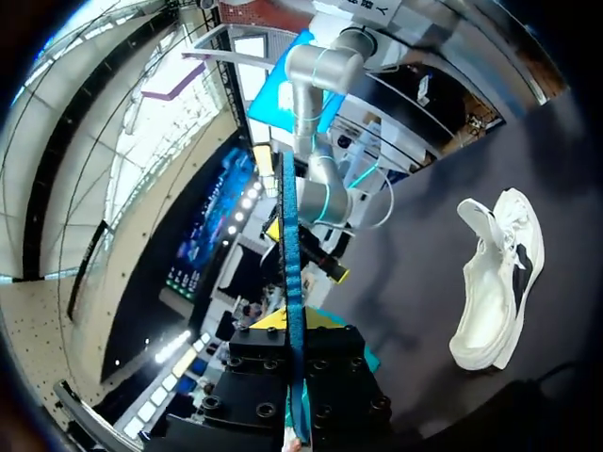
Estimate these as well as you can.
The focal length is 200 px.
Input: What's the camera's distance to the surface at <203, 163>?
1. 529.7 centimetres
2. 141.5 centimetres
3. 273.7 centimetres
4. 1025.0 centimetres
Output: 1
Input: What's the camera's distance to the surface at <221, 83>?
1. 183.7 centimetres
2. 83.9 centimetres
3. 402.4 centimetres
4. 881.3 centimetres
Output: 3
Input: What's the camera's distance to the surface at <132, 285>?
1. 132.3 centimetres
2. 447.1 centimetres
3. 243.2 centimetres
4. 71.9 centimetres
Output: 2
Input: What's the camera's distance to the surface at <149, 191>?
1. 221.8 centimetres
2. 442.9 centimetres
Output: 2
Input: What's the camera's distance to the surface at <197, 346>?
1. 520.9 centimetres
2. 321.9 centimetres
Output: 1
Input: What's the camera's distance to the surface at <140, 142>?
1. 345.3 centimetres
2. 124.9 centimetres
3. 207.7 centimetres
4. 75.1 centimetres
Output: 1
